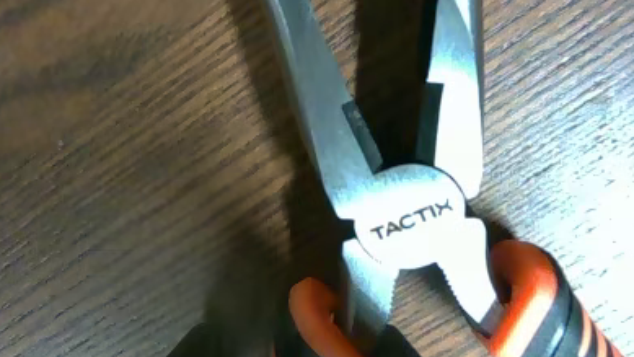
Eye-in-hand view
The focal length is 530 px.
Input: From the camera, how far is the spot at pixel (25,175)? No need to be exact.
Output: About 89 millimetres.
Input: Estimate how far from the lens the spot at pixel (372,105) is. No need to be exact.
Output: About 86 millimetres.
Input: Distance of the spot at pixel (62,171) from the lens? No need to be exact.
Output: About 89 millimetres.
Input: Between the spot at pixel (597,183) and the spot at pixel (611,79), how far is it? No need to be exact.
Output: About 18 millimetres.
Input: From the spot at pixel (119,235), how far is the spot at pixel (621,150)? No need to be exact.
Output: About 87 millimetres.
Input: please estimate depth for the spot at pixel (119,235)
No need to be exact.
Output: About 93 millimetres.
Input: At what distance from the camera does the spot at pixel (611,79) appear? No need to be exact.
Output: About 87 millimetres.
